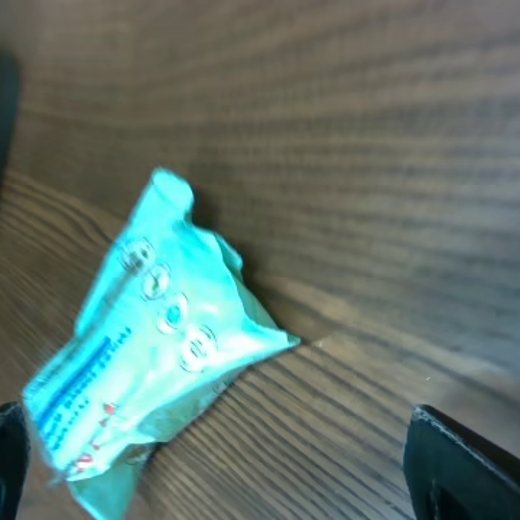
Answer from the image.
Q1. Left/right offset of the packet with respect to the end effector?
A1. left: 1.2 centimeters

Q2. Does the TCP fall short of the packet after 4 centimeters along its heading?
1: Yes
2: No
A2. 1

